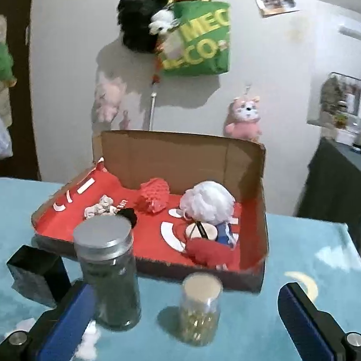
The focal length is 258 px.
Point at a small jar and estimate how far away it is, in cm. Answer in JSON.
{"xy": [199, 310], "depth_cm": 22.7}
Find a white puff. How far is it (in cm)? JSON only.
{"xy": [208, 201], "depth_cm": 44.0}
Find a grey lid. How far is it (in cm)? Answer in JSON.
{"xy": [103, 232], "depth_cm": 22.4}
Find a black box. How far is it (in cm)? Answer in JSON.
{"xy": [36, 274], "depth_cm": 25.1}
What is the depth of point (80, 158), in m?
1.568
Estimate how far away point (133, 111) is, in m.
1.344
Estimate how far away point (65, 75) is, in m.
1.300
